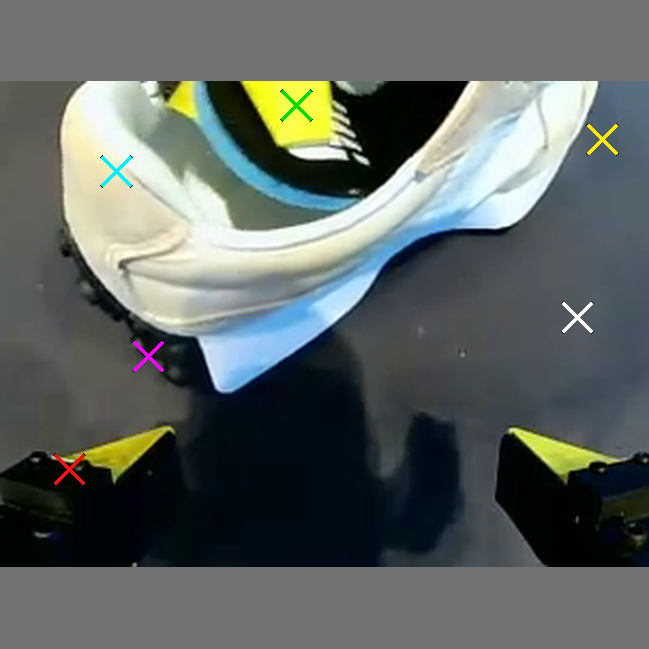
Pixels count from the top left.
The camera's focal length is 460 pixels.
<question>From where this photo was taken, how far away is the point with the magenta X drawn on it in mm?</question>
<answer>185</answer>
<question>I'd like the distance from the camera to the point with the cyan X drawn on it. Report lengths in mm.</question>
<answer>99</answer>
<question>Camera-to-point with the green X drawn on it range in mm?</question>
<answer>99</answer>
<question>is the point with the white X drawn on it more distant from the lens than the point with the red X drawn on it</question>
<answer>Yep</answer>
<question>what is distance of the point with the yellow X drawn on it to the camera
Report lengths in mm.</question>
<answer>235</answer>
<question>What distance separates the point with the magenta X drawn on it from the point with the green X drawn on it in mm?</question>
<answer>129</answer>
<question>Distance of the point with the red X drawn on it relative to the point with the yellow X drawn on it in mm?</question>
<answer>314</answer>
